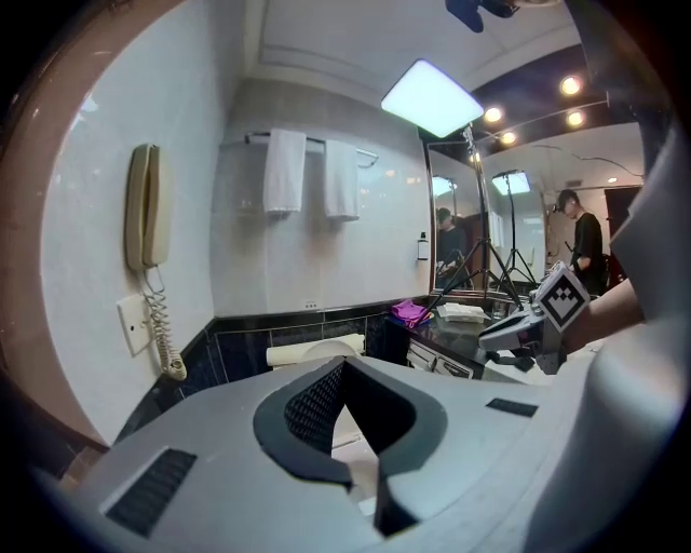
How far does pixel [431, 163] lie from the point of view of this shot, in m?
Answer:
It's about 0.928 metres away.
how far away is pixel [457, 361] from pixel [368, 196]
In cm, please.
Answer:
Just about 81.4 centimetres.
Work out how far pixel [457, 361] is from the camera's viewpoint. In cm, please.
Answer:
47.6 centimetres from the camera.
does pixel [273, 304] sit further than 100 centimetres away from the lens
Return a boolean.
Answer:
False
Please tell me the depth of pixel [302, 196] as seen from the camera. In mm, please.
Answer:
642 millimetres.
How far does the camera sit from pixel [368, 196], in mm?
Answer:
766 millimetres from the camera.
